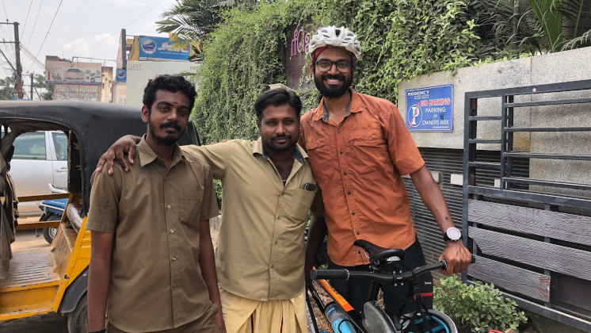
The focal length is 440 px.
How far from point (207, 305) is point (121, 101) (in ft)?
138

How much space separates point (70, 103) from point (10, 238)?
1277 millimetres

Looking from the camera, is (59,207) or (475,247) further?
(59,207)

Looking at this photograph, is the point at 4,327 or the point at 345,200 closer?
the point at 345,200

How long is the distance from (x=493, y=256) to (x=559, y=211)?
70cm

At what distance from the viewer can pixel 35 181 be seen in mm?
8250

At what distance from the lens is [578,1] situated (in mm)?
3889

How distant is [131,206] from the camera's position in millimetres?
1987

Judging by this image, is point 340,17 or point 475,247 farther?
point 340,17

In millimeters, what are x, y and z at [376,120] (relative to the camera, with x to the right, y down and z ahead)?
(458, -257, 2502)

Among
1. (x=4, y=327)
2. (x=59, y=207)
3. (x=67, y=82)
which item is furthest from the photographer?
(x=67, y=82)

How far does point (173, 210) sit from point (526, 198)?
8.93 feet

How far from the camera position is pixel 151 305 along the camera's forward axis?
2.03 m

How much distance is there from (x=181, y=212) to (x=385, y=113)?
123cm

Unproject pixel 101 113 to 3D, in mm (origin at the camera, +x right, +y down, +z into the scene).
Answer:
(-1601, -435, 3664)

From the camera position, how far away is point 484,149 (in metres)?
3.96

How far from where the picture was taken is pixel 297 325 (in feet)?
8.24

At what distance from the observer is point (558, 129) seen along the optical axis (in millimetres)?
3215

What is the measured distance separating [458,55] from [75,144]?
4205 mm

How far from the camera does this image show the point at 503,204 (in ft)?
12.1

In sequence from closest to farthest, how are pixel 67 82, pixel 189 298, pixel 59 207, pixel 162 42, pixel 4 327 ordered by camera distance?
pixel 189 298 → pixel 4 327 → pixel 59 207 → pixel 162 42 → pixel 67 82

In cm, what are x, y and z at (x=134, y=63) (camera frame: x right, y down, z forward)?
(-1051, -674, 2891)

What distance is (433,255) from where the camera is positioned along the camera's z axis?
4.71m
